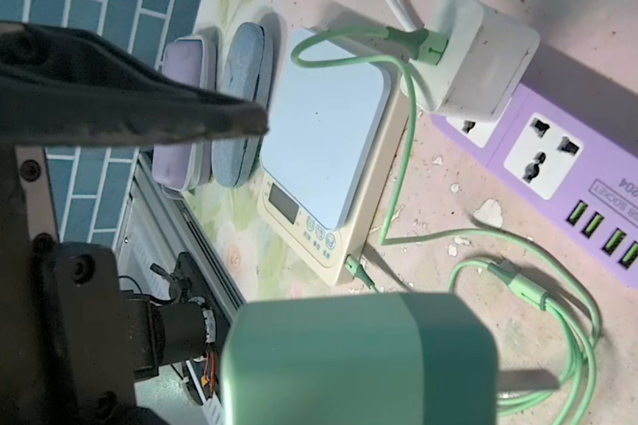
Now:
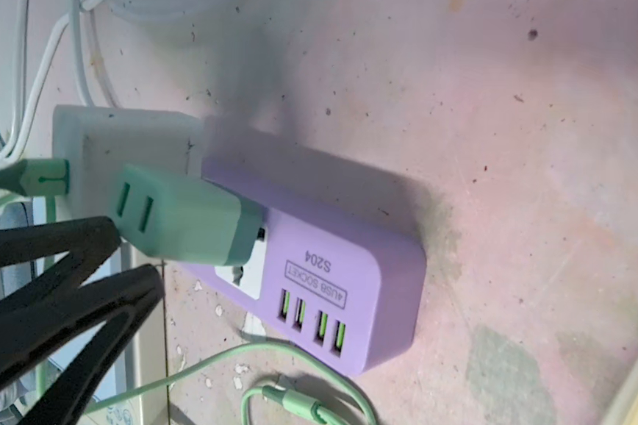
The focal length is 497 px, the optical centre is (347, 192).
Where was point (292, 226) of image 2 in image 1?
[611, 152]
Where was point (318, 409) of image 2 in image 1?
[547, 298]
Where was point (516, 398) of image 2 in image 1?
out of view
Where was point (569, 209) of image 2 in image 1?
out of view
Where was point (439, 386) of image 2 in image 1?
out of view
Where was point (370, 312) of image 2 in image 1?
out of view
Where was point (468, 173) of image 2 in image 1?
out of view
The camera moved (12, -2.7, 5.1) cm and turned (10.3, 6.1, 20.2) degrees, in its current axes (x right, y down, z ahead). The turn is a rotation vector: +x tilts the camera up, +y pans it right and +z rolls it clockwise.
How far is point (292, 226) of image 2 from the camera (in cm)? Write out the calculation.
Same point in image 1: (611, 152)
Lens distortion: small
With the camera's turn undone = (611, 152) rotated by (-10.3, -6.1, -20.2) degrees = (532, 165)
Shift in x = 532 − 292 = 240 px
Pixels from centre = 532 − 347 = 185 px
Depth = (focal length × move right − pixels from centre × move ahead) / shift = (497 × 12 − 185 × 5.1) / 240 = (5964 − 943.5) / 240 = 5020.5 / 240 = 20.9 cm
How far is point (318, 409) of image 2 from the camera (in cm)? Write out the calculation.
Same point in image 1: (547, 298)
Lens distortion: small, but non-square pixels can throw off triangulation
Depth ≈ 23.5 cm
